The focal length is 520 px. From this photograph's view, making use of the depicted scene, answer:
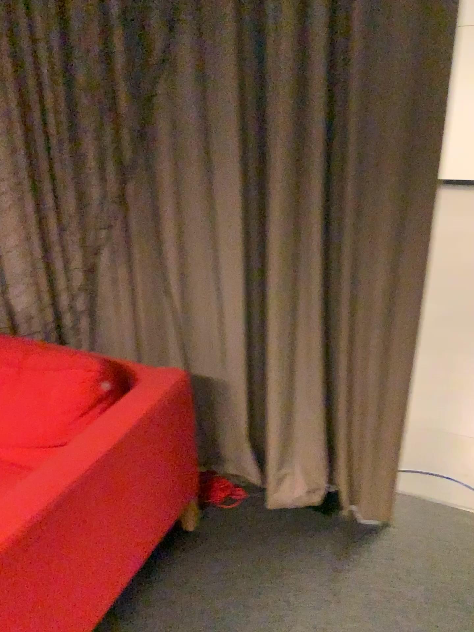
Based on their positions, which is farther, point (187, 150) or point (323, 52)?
point (187, 150)

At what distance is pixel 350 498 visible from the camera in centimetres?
189

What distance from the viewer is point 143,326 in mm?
1902

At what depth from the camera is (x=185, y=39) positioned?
1.51 metres

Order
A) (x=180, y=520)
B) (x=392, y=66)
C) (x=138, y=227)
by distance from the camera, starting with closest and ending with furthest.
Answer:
(x=392, y=66) → (x=138, y=227) → (x=180, y=520)

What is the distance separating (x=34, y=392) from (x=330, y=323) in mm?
960

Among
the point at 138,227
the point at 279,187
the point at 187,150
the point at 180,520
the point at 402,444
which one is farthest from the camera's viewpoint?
the point at 402,444

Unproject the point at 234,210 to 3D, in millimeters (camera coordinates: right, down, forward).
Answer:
(-5, -312, 1650)

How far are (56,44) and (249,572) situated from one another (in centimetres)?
179

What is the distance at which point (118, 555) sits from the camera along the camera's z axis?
1.50 metres

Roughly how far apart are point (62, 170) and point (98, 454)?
3.22ft

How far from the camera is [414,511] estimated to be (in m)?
1.95

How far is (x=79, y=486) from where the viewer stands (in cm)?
129

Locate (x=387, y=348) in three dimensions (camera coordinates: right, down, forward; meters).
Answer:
(0.47, 0.12, 1.64)

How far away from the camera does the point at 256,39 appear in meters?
1.49

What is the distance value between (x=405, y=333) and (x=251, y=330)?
527mm

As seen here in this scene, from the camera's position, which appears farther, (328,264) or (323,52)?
(328,264)

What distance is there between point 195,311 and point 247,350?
9.2 inches

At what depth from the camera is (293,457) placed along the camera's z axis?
75.1 inches

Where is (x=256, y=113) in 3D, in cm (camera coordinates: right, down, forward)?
(6, -59, 160)

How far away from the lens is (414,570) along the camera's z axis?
1706 millimetres

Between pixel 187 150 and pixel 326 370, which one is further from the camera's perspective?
pixel 326 370

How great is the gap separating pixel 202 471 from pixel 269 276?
0.92 meters
